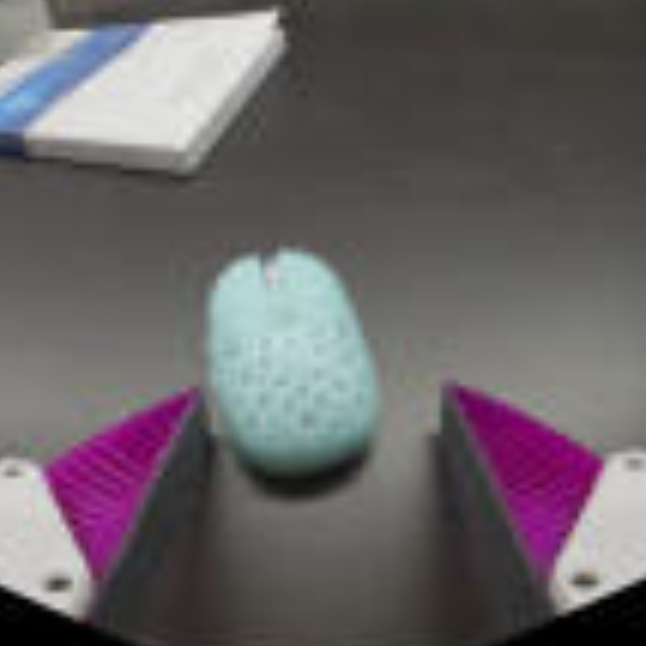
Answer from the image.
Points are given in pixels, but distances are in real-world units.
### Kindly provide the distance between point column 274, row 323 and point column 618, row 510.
approx. 5.6 inches

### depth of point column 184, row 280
approx. 10.3 inches

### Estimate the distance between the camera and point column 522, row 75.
approx. 16.6 inches

